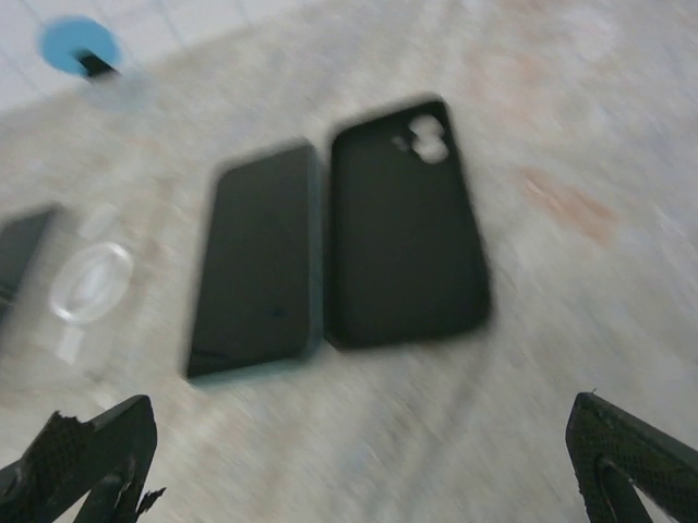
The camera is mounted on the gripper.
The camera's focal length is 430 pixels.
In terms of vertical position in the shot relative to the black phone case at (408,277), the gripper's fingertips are further down.
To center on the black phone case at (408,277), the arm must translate right.
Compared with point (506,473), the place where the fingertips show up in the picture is higher.
